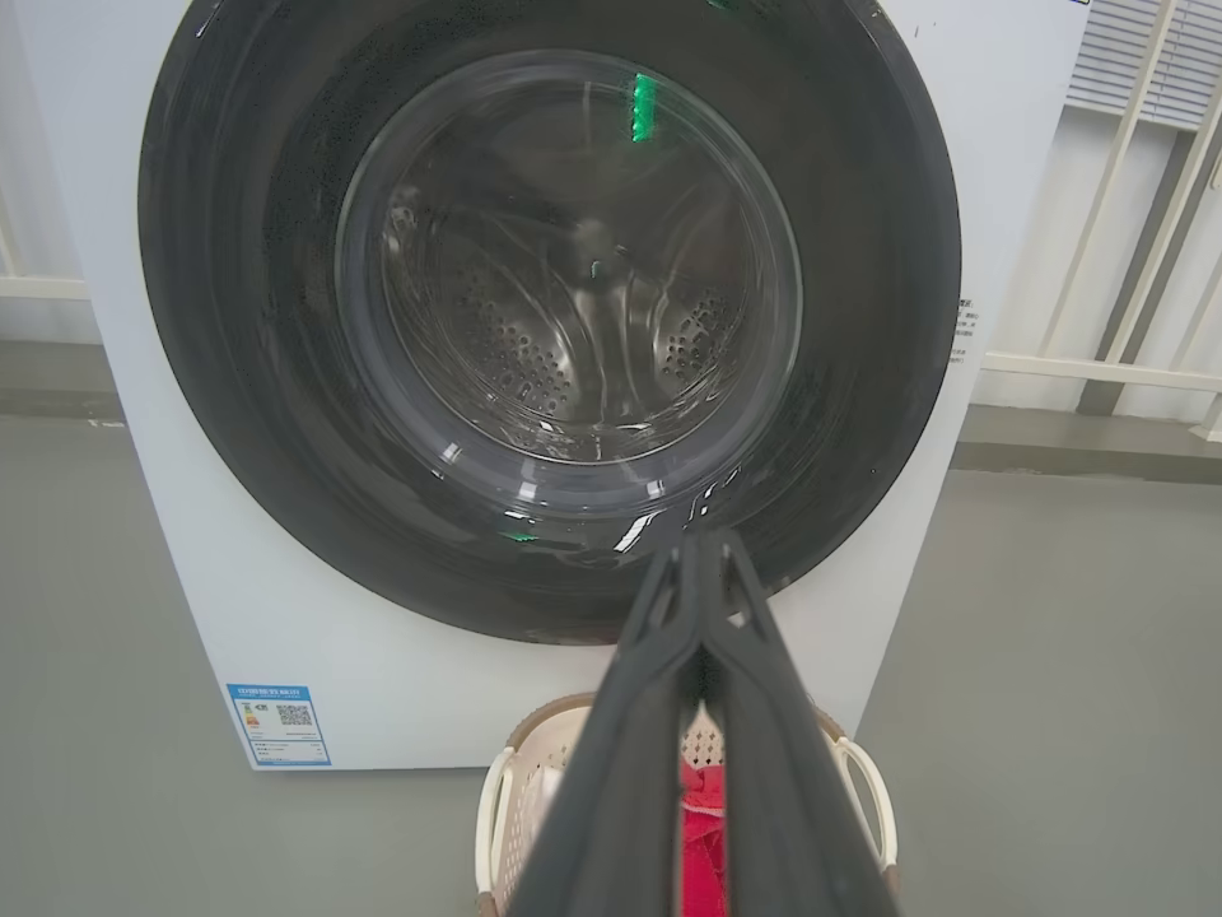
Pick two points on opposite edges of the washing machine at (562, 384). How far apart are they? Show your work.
Actual span ≈ 57.4 cm
Opposite edges: (117, 384), (971, 384)
Span in the image = 971 - 117 = 854 px
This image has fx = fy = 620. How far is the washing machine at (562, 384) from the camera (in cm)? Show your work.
Depth = focal length * actual span / span in the image = 620 * 57.4 / 854 = 41.7 cm
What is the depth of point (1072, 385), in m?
1.611
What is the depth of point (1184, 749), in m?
0.721
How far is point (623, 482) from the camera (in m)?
0.489
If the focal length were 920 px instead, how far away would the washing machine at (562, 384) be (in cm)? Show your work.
Depth = focal length * actual span / span in the image = 920 * 57.4 / 854 = 61.8 cm
